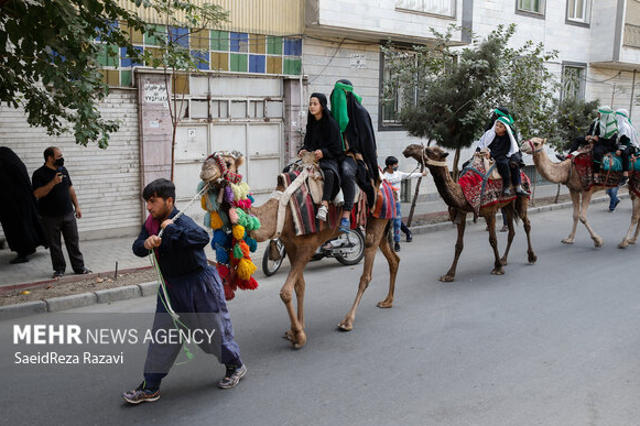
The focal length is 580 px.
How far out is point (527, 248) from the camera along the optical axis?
1141cm

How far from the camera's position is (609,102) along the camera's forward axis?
23727 millimetres

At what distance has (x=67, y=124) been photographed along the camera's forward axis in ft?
35.8

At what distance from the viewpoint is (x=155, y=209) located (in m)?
4.60

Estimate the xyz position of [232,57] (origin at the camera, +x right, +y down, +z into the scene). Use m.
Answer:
(-1.98, -3.54, 13.19)

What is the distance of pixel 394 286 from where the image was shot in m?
8.34

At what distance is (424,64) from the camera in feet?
44.8

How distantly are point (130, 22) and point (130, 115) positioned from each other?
4.50 m

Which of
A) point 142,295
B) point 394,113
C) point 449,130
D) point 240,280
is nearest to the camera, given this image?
point 240,280

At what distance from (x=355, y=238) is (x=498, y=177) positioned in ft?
8.50

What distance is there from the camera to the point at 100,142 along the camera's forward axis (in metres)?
7.64

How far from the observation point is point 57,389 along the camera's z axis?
5.15 m

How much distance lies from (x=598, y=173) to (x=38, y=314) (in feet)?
33.2

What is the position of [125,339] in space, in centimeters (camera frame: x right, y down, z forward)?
(-217, 141, 646)

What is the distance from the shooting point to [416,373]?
5539 millimetres

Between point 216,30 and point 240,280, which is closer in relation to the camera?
point 240,280

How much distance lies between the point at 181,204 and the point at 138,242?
26.9 ft

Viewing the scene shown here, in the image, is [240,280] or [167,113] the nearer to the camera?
[240,280]

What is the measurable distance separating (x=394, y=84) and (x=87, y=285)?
8.56m

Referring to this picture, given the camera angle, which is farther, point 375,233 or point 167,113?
point 167,113

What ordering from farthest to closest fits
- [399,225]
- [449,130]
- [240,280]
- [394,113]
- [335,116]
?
[394,113]
[449,130]
[399,225]
[335,116]
[240,280]

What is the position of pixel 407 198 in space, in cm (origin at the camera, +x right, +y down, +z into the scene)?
(254, -42, 1691)

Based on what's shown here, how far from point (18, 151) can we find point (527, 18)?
1638cm
